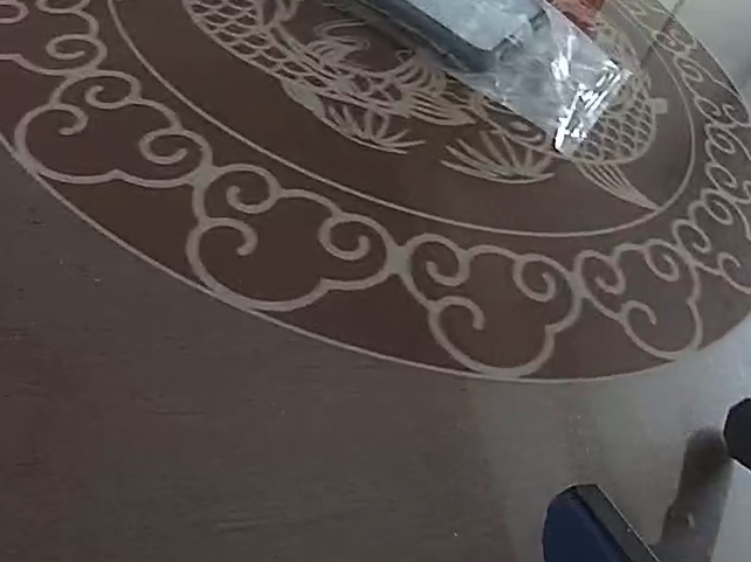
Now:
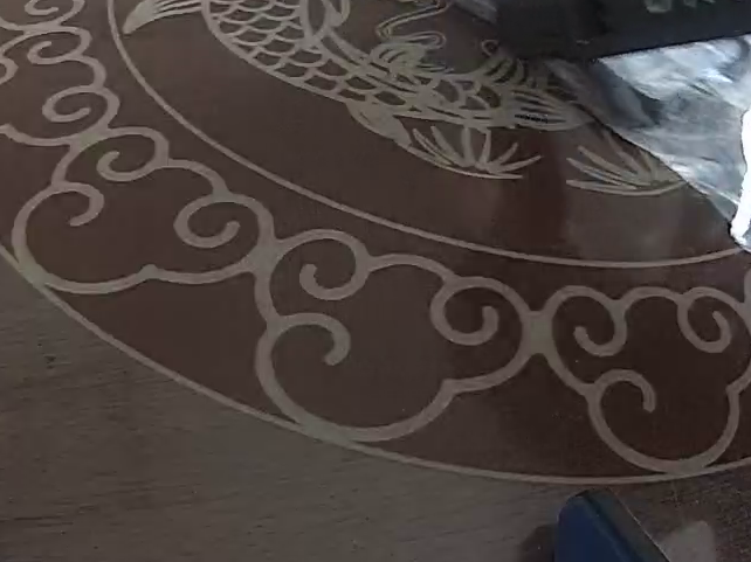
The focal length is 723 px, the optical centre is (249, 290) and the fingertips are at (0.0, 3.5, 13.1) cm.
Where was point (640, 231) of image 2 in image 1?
[493, 206]
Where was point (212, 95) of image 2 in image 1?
[178, 57]
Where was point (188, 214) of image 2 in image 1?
[150, 138]
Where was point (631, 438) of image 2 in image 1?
[459, 343]
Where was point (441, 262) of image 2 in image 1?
[333, 200]
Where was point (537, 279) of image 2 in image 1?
[404, 225]
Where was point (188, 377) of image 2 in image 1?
[134, 247]
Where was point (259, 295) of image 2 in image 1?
[195, 201]
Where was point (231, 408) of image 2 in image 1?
[163, 271]
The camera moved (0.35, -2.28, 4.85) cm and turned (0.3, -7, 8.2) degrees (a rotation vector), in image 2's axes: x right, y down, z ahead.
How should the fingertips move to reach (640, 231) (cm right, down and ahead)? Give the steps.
Match in image 1: (493, 206)
Lens distortion: large, but it has little effect on this depth
Without the rotation = (493, 206) rotated by (-0.3, 7, -8.2) degrees = (580, 164)
Disparity in y = 164 - 231 = -67 px
Pixels from centre = 164 - 290 = -126 px
Depth = (focal length * move down - pixels from centre * move ahead) / disparity = (723 * (-2.28) - (-126) * 4.85) / (-67) = (-1648.44 - (-611.1)) / (-67) = -1037.34 / (-67) = 15.5 cm
Right of the camera: about 9.4 cm
Down from the camera: about -1.4 cm
Offset = (right, down, depth) - fingertips = (9.4, -1.4, 15.5) - (0.0, 3.5, 13.1) = (9.4, -4.9, 2.4) cm
Between the fingers? no
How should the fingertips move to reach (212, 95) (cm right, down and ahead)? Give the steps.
Match in image 1: (178, 57)
Lens distortion: too large to triangulate
Depth: about 17.5 cm
Right of the camera: about -0.9 cm
Down from the camera: about -4.9 cm
Offset = (right, down, depth) - fingertips = (-0.9, -4.9, 17.5) - (0.0, 3.5, 13.1) = (-0.9, -8.4, 4.4) cm
Between the fingers? no
